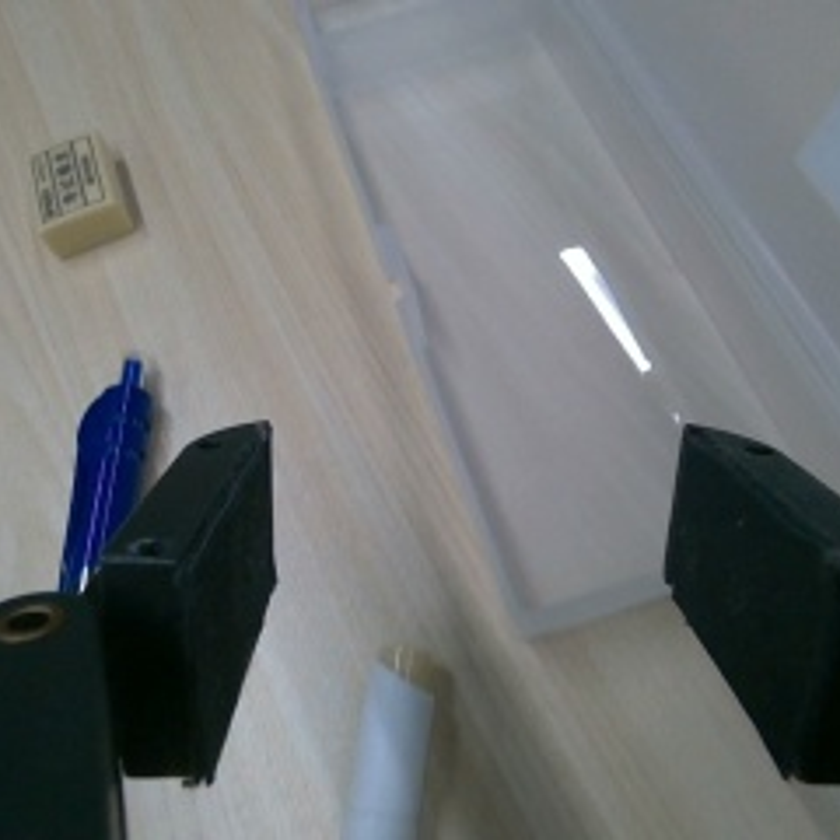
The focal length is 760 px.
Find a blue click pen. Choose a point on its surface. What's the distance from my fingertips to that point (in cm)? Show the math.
Where the fingertips would meet: at (458, 464), depth ≈ 11.2 cm
Blue click pen: at (117, 414), depth ≈ 17.2 cm
Forward = object depth - fingertip depth = 17.2 - 11.2 = 6.0 cm
Right of the fingertips ≈ -7.2 cm
Down from the fingertips ≈ -0.8 cm
Straight-line distance = √(forward² + right² + down²) = √(6.0² + (-7.2)² + (-0.8)²) = 9.4 cm
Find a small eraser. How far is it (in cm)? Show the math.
Position in the image: (85, 218)
Opposite edges: (41, 207), (118, 182)
Size in pixels = √((118 - 41)² + (207 - 182)²) = 81 px
Physical size ≈ 2.1 cm
Depth = focal length · physical size / size in pixels = 760 · 2.1 / 81 = 19.7 cm
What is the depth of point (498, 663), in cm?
14.7
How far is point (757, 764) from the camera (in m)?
0.133
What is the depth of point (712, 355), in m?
0.171
